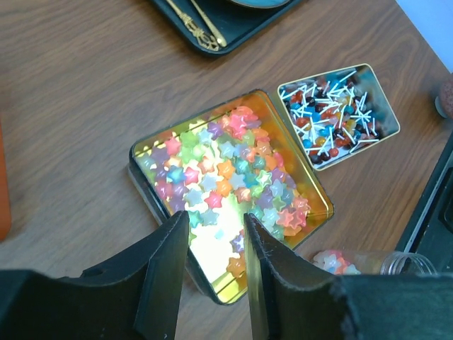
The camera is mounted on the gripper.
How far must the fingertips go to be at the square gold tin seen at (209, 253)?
I estimate 16.2 cm.
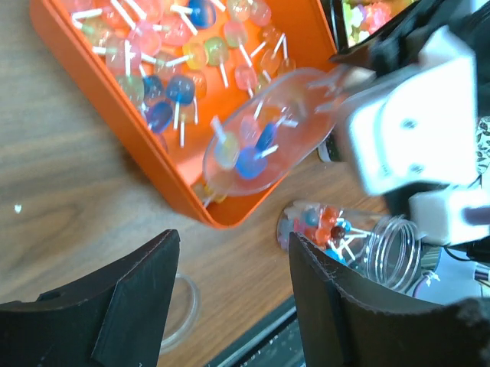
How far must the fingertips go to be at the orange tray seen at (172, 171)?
I estimate 6.3 cm.
